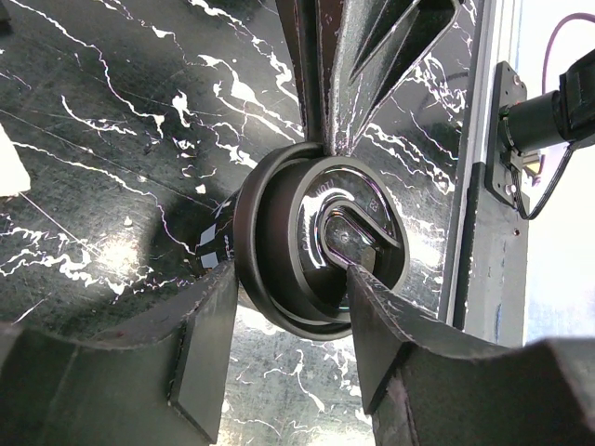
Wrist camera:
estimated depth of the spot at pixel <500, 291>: 16.5 in
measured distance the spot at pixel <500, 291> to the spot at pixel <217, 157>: 14.2 in
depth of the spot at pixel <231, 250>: 6.3 in
